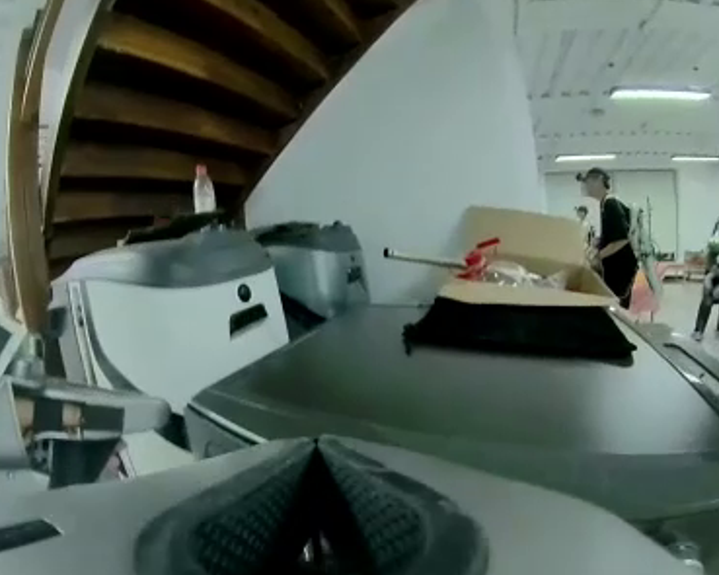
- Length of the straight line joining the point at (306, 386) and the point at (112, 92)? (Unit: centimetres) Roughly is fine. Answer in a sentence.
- The Euclidean distance from the point at (306, 386) to the point at (112, 92) measures 137 cm.
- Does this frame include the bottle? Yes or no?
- Yes.
